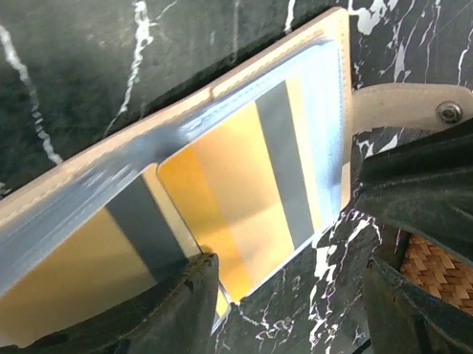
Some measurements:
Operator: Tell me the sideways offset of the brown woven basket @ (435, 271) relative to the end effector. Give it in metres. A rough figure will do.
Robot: right 0.11 metres
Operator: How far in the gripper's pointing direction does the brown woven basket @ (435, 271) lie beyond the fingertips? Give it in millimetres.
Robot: 88 millimetres
